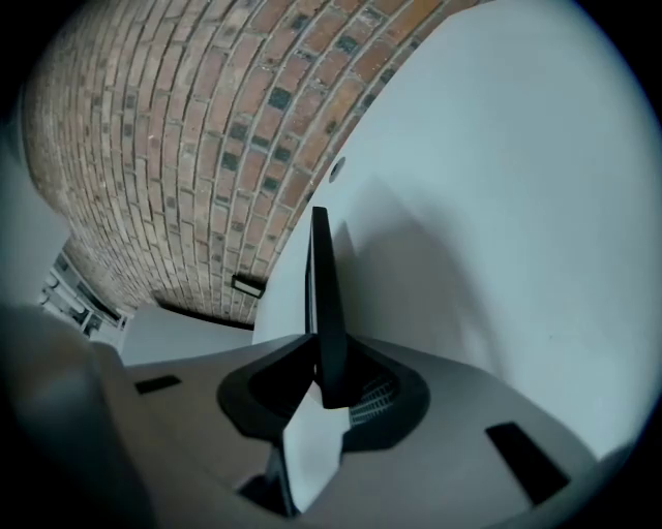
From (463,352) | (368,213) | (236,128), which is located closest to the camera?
(463,352)

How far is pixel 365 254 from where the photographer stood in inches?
5.64

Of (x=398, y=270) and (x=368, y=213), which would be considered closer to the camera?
(x=398, y=270)

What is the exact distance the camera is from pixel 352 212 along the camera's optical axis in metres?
0.19

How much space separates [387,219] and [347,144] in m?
0.26

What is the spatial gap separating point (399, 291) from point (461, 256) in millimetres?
45

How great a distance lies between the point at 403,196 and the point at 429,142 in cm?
5.7

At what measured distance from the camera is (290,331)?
255mm

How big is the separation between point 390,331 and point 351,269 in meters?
0.07

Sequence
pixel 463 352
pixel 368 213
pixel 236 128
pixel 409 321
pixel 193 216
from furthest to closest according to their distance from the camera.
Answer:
1. pixel 193 216
2. pixel 236 128
3. pixel 368 213
4. pixel 409 321
5. pixel 463 352

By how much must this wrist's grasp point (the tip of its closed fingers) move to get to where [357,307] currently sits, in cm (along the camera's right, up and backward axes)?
(3.2, 1.2, -2.5)

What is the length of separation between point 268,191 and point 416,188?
38.2cm

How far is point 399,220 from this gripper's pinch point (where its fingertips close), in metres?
0.11

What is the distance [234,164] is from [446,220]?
0.44 m

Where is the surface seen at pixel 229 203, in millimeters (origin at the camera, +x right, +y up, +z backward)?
(-284, 166, -390)

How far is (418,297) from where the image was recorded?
8.6 centimetres

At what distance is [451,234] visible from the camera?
0.253 feet

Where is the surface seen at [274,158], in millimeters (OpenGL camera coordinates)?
(-128, 244, -324)

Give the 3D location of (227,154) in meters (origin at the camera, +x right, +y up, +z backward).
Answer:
(-0.244, 0.256, -0.295)

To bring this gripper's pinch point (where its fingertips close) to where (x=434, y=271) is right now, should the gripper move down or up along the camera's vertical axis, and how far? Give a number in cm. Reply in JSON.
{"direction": "up", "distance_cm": 4.7}

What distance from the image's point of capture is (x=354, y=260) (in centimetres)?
15.5

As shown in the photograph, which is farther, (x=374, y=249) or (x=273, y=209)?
(x=273, y=209)

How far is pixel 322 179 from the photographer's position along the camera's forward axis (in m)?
0.36

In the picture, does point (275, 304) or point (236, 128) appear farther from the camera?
point (275, 304)

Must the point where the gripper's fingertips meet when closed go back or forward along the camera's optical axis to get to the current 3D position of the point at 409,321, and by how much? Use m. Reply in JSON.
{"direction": "back", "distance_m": 0.020}

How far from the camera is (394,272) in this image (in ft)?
0.35

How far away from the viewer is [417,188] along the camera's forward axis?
10.7 centimetres
